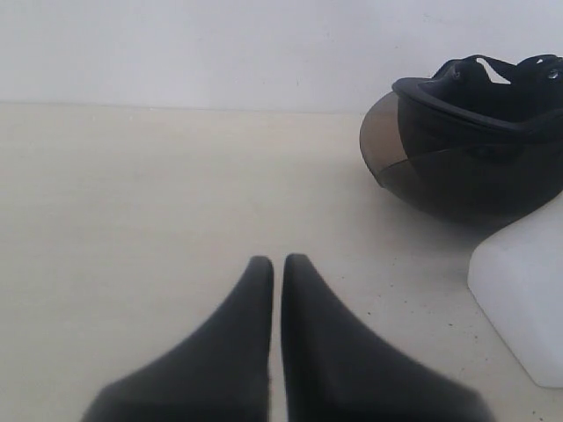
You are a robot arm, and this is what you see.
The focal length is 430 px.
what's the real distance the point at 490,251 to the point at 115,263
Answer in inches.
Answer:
Close to 12.9 inches.
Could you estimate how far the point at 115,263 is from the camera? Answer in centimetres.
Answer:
Maybe 40.4 centimetres.
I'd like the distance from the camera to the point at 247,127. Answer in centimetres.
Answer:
About 66.6 centimetres.
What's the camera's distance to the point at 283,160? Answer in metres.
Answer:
Depth: 0.587 metres.
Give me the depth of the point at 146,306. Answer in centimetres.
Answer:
Its depth is about 36.4 centimetres.
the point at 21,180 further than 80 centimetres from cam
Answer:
No
